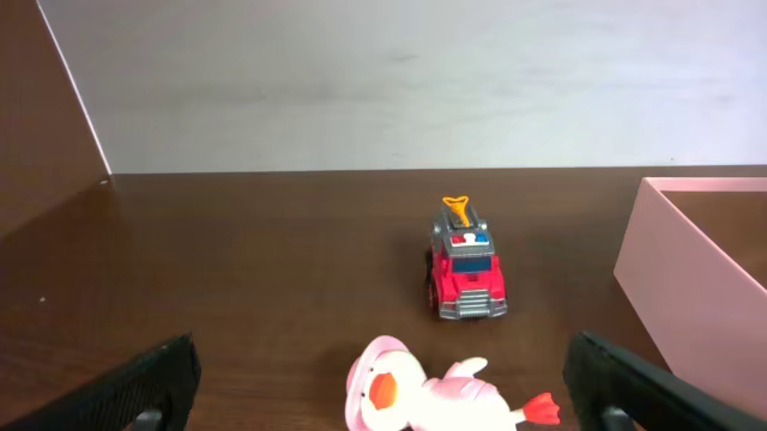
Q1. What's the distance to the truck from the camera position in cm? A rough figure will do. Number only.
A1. 33

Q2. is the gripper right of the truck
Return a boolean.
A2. False

